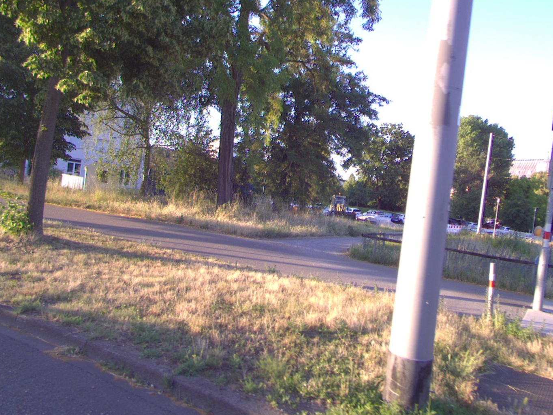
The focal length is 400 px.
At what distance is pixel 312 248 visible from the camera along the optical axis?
13255mm

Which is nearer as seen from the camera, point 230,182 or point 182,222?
point 182,222

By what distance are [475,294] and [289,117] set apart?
53.5 feet

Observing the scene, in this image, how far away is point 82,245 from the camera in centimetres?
877

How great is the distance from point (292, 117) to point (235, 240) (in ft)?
40.8

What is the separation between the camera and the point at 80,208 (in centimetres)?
1583

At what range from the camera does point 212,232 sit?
44.8 feet

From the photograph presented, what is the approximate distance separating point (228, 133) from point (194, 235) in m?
6.34

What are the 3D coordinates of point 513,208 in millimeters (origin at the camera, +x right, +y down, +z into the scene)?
(44461, 98, 71918)

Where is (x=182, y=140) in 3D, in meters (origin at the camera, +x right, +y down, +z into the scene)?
(-5.70, -3.90, 24.84)

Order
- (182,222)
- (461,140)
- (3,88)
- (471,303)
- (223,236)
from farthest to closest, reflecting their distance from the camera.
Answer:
(3,88) → (182,222) → (223,236) → (471,303) → (461,140)

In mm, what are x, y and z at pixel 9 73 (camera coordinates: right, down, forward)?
(-10921, -5268, 17243)

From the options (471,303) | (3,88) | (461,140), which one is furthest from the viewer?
(3,88)

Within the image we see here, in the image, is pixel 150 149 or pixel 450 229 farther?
pixel 150 149

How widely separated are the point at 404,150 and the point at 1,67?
2457 inches

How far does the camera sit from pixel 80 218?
1360 centimetres

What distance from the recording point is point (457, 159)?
2799 mm

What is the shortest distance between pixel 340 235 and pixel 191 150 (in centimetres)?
1246

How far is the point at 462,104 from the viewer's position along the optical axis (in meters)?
2.85

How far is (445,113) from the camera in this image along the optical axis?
2789mm

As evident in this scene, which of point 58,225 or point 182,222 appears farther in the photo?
point 182,222

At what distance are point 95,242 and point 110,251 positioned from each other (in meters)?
1.13

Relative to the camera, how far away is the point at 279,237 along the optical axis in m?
14.1
